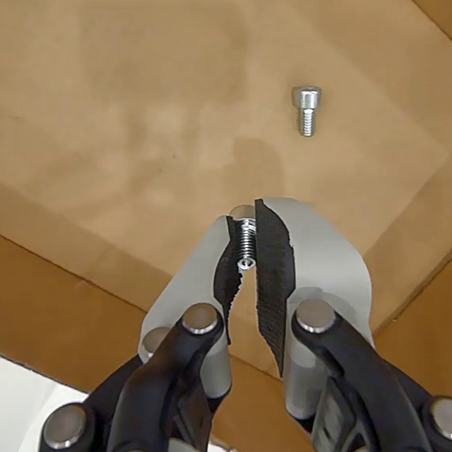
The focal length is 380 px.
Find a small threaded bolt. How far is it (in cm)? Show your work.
Location: (306, 99)
Edge pixels: (306, 86), (306, 136)
Size in the image = 136 - 86 = 50 px
Actual size: about 2.2 cm
Depth = focal length * actual size / size in the image = 380 * 2.2 / 50 = 16.7 cm
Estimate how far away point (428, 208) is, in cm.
20.2
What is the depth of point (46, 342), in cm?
15.1
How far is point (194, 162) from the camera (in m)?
0.182
